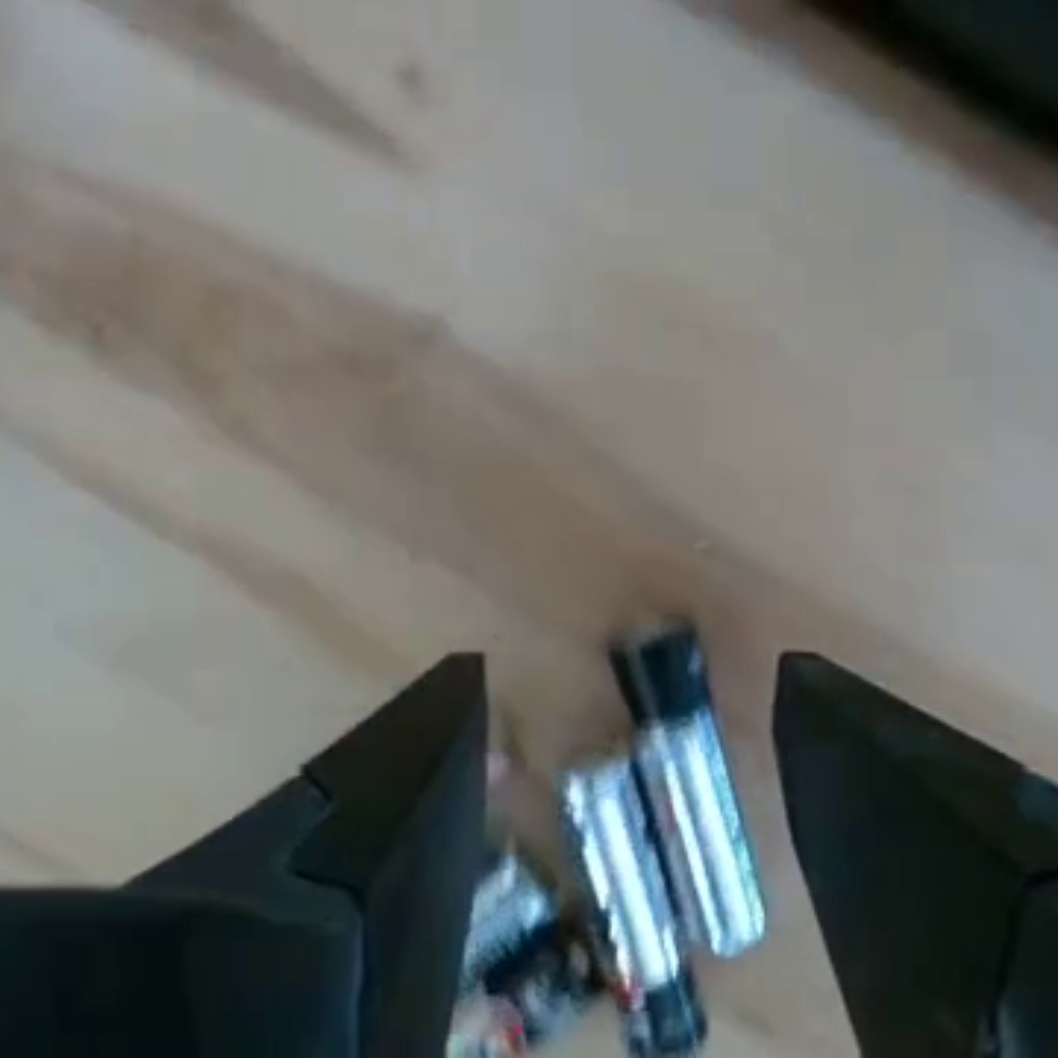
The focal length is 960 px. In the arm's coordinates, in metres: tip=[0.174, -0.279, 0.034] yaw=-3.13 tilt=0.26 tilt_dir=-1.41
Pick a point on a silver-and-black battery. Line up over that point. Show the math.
Silver-and-black battery: pixel (656, 659)
Spot straight below the gripper: (611, 631)
Offset right in the picture ≈ 0.007 m
Offset up in the picture ≈ -0.004 m
Picture right, in the arm's axes = (cos(yaw), sin(yaw)) = (cos(-3.13), sin(-3.13)) = (-1.000, -0.012)
Picture up, in the arm's axes = (-sin(yaw), cos(yaw)) = (0.012, -1.000)
Move = offset right × picture right + offset up × picture up = 0.007 × (-1.000, -0.012) + (-0.004) × (0.012, -1.000) = (-0.007, 0.004) m
Target = tip + move = (0.174, -0.279) + (-0.007, 0.004) = (0.167, -0.275) m
Distance to move = √((-0.007)² + 0.004²) = 0.008 m
Lined up already (within 0.02 m)? 0.008 < 0.02, so yes
